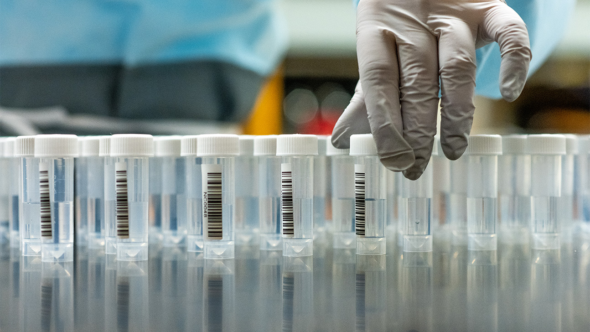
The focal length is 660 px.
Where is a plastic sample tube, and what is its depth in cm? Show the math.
Location: (56, 194)
Endpoints: (56, 134), (57, 261)
Apparent size = √((57 − 56)² + (261 − 134)²) = 127 px
Physical size ≈ 6.0 cm
Distance from the camera = focal length × physical size ÷ apparent size = 660 × 6.0 ÷ 127 = 31.2 cm
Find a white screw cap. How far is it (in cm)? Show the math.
Location: (56, 146)
Endpoints: (34, 146), (77, 146)
Apparent size = 77 − 34 = 43 px
Physical size ≈ 2.0 cm
Distance from the camera = focal length × physical size ÷ apparent size = 660 × 2.0 ÷ 43 = 30.7 cm
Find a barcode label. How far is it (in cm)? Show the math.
Location: (121, 200)
Endpoints: (120, 162), (123, 238)
Apparent size = √((123 − 120)² + (238 − 162)²) = 76 px
Physical size ≈ 3.6 cm
Distance from the camera = focal length × physical size ÷ apparent size = 660 × 3.6 ÷ 76 = 31.3 cm
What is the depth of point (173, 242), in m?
0.360
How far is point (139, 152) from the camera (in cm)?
31.1
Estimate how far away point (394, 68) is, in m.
0.307
